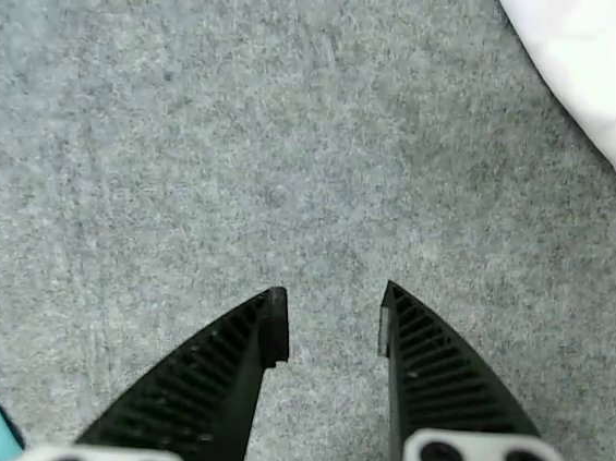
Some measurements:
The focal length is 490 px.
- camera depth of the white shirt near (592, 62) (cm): 21.7
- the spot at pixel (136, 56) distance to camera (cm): 22.5
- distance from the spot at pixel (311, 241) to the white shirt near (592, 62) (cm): 14.6
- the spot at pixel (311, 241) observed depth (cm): 23.1
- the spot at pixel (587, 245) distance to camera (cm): 22.9
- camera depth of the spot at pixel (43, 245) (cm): 23.4
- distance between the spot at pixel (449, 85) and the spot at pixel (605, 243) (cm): 10.2
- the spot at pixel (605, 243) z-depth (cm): 22.9
